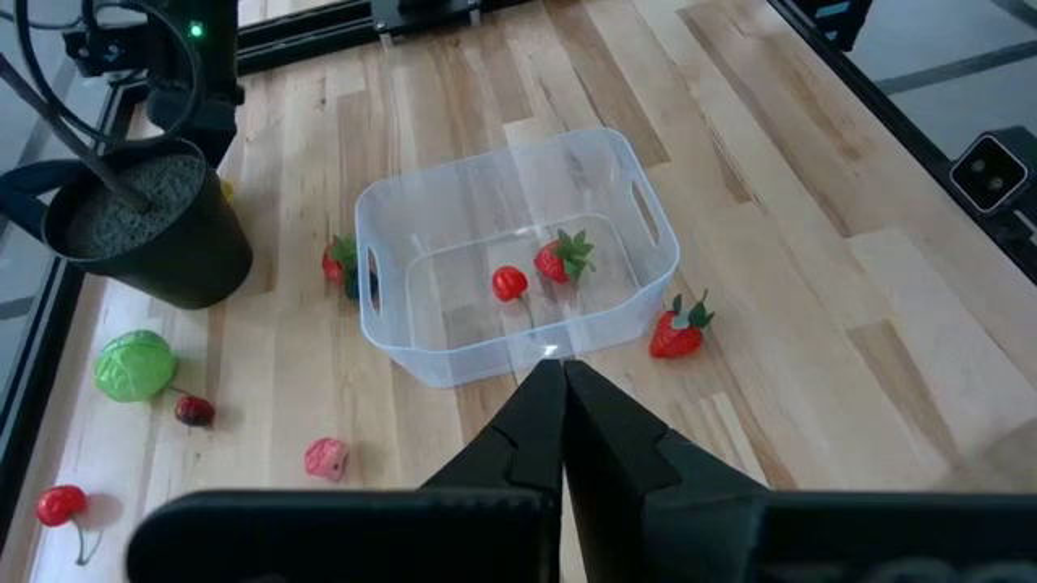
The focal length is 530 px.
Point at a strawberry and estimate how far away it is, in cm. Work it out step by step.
Pixel: (678, 329)
Endpoints: (662, 315), (701, 332)
Apparent span = √((701 - 662)² + (332 - 315)²) = 43 px
True span ≈ 2.7 cm
Depth = focal length · true span / apparent span = 530 · 2.7 / 43 = 33.3 cm
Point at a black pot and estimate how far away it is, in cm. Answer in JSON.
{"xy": [188, 266], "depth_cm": 38.5}
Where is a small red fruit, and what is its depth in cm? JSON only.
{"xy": [509, 277], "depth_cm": 38.8}
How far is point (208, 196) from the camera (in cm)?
37.9
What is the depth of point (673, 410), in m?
0.34
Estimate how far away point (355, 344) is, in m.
0.39
